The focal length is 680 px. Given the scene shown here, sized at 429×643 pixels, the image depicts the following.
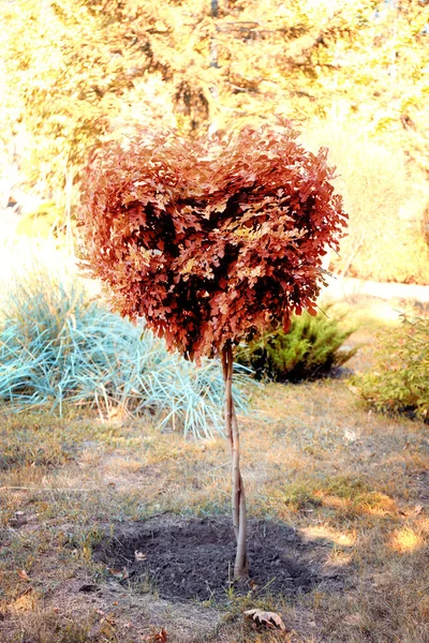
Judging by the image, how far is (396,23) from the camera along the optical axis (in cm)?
1722

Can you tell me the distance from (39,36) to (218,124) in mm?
5308

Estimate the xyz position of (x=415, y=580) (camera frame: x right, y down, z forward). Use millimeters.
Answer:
(884, 1139, 2984)

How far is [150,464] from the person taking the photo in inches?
183

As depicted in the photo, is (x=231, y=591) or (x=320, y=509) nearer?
(x=231, y=591)

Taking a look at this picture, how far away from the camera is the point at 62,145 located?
18.1 m

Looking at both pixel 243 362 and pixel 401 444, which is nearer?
pixel 401 444

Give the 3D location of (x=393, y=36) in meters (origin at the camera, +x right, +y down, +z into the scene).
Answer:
(4.66, -7.44, 17.73)

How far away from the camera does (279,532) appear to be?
11.7 feet

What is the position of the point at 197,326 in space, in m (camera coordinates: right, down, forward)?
(-0.07, 0.02, 2.94)

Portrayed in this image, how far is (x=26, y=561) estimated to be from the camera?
312cm

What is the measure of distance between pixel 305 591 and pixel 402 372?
2.88m

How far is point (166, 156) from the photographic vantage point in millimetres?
2752

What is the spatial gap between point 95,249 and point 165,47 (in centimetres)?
1646

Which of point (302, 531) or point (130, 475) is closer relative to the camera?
point (302, 531)

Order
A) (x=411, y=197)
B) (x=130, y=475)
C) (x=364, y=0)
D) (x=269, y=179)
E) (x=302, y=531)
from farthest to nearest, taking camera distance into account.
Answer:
(x=364, y=0)
(x=411, y=197)
(x=130, y=475)
(x=302, y=531)
(x=269, y=179)

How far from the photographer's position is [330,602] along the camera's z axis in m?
2.84

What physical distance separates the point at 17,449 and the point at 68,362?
4.62ft

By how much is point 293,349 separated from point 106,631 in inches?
180

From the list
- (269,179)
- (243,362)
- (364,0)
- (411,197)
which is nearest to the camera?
(269,179)

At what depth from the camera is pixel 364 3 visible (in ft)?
58.3

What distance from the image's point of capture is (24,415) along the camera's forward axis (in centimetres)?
553

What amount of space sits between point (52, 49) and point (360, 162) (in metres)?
10.1
